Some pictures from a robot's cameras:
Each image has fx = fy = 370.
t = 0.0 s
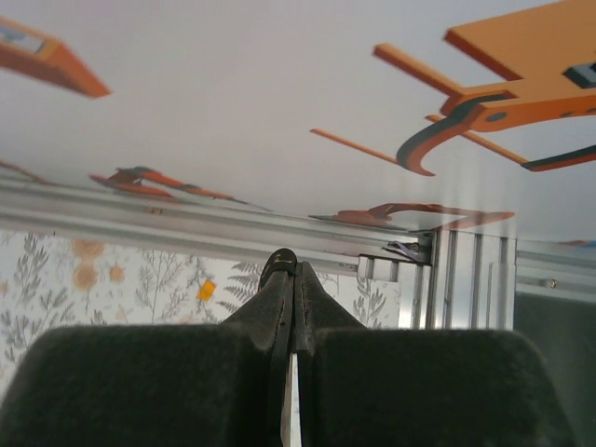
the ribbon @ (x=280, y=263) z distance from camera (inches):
5.4
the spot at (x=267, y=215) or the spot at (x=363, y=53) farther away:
spot at (x=267, y=215)
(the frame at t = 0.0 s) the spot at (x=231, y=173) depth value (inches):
13.2
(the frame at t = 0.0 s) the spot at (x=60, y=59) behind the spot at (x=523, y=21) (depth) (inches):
2.6
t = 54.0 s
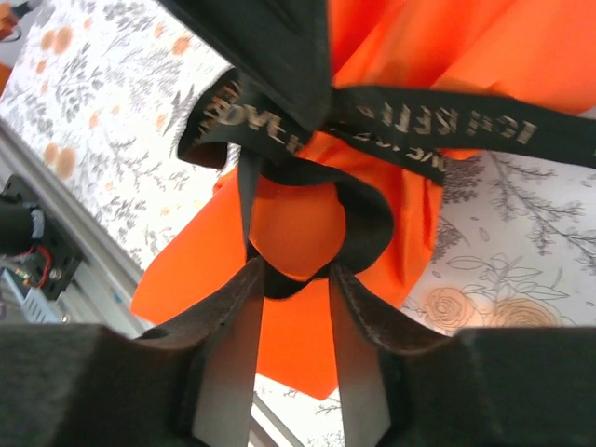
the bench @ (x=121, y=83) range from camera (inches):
16.4
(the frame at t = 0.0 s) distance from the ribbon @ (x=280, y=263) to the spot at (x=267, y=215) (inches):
13.2
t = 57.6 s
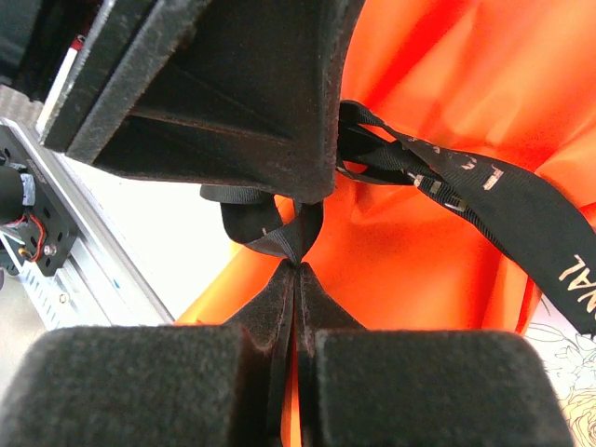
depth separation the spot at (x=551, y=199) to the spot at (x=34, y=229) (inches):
10.4
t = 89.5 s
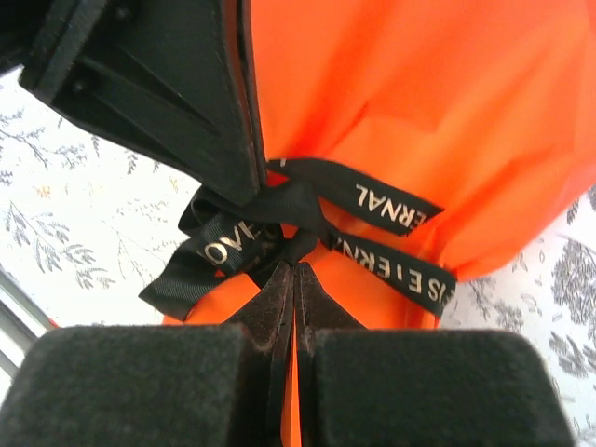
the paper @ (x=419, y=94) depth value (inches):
8.7
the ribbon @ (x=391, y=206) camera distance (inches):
8.0
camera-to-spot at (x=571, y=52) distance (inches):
8.2
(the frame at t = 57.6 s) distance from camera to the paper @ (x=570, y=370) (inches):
6.7
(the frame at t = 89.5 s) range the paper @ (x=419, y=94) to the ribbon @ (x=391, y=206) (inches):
2.9
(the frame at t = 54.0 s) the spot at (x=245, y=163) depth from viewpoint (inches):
6.0
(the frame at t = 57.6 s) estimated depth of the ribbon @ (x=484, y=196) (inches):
4.8
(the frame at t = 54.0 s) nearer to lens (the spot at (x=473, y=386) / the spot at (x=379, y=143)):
spot at (x=473, y=386)
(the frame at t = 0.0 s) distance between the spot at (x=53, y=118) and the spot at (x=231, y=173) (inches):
5.5
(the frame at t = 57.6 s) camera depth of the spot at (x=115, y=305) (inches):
13.3
